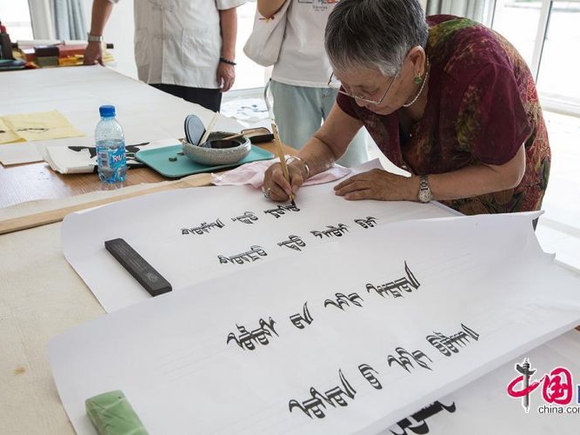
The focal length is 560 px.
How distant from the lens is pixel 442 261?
0.86 m

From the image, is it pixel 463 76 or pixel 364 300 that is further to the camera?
pixel 463 76

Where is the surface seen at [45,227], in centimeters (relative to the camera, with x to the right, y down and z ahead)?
(-45, 2, 103)

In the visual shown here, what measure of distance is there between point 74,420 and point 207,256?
1.22ft

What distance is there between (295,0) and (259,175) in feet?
3.51

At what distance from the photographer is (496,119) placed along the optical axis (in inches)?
40.2

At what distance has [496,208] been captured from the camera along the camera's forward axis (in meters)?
1.25

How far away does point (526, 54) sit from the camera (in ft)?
15.8

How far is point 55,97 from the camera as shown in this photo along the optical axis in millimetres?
2072

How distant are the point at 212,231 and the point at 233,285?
25 cm

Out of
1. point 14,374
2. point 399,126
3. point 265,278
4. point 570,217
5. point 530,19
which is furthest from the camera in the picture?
point 530,19

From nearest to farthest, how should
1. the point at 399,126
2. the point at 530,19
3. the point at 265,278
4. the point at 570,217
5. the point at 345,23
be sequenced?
the point at 265,278 < the point at 345,23 < the point at 399,126 < the point at 570,217 < the point at 530,19

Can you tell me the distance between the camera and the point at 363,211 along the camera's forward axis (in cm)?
109

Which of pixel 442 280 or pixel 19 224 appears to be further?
pixel 19 224

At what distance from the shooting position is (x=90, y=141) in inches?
62.1

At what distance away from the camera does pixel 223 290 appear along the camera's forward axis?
762 millimetres

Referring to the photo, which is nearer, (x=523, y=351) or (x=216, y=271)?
(x=523, y=351)

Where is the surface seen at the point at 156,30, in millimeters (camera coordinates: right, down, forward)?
(-585, -818, 2452)

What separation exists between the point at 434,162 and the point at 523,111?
240 millimetres

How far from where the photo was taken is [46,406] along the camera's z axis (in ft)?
2.01

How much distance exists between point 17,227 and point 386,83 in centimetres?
74

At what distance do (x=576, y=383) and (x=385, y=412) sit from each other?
24 centimetres

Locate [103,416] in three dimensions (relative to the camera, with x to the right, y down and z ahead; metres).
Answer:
(-0.19, 0.20, 0.57)
